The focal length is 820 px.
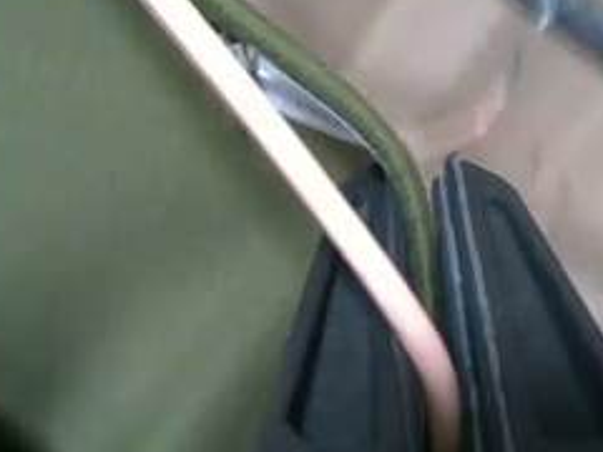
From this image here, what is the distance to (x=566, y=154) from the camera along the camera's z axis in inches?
25.06

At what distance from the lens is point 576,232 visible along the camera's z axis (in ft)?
2.194

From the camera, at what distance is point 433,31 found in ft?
2.064

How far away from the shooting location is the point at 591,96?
606 mm

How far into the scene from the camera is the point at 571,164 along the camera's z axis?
0.640m

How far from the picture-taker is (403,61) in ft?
2.144

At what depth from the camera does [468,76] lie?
2.090 ft
